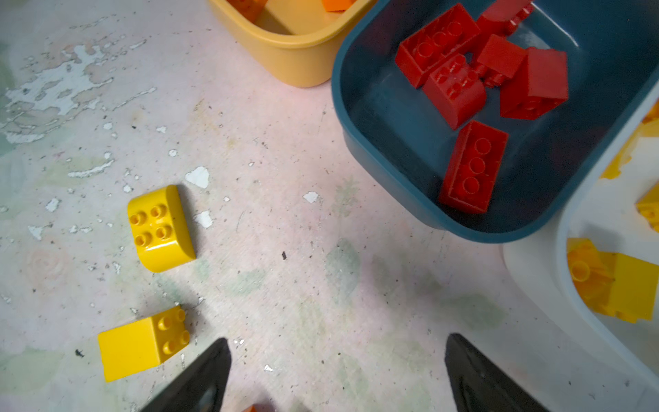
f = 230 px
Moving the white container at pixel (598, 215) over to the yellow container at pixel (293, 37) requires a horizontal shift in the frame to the left.
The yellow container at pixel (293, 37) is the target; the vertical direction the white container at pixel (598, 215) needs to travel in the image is up.
